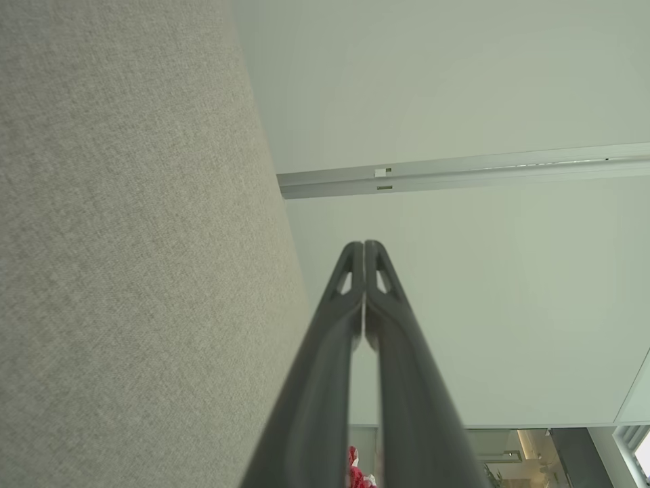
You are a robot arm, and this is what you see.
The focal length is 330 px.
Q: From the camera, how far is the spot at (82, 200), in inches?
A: 6.2 in
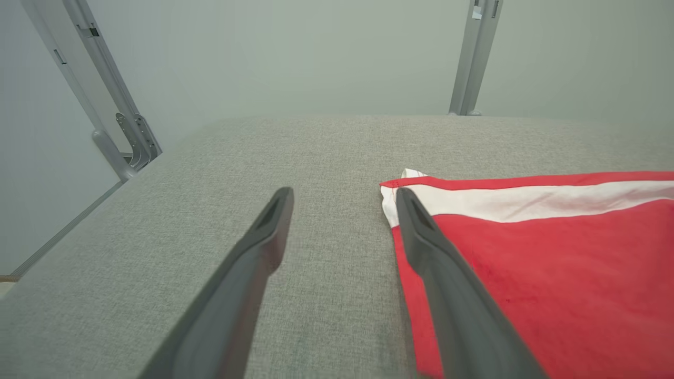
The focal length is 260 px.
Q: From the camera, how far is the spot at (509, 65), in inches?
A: 24.4 in
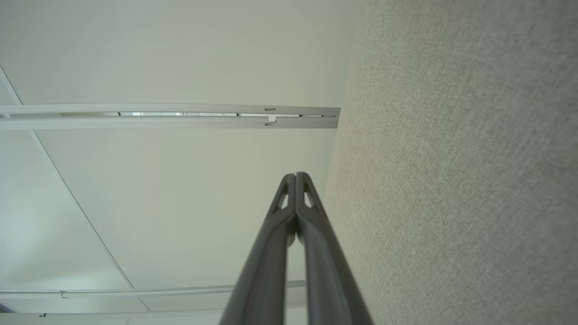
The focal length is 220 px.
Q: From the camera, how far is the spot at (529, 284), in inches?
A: 4.2 in
